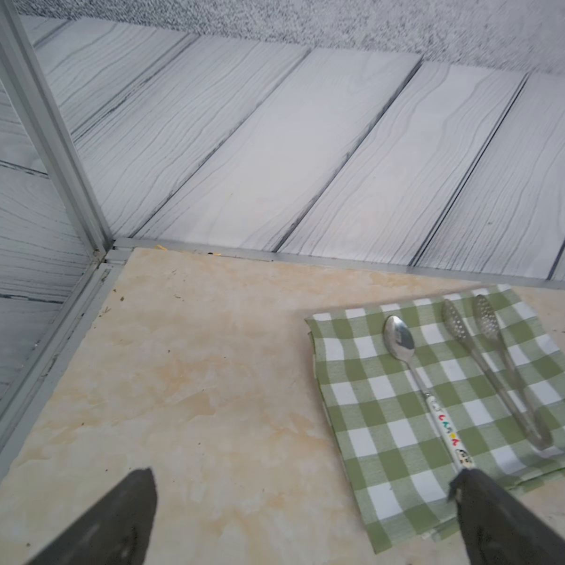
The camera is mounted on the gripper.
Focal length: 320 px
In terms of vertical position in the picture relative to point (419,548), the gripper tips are further up.
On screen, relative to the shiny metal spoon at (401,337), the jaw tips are lower.
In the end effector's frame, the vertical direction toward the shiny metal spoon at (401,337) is down.
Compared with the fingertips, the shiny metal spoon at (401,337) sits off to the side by 125 mm right.
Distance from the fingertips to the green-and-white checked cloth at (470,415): 309 mm.
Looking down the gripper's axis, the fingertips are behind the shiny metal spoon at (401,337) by 255 mm.
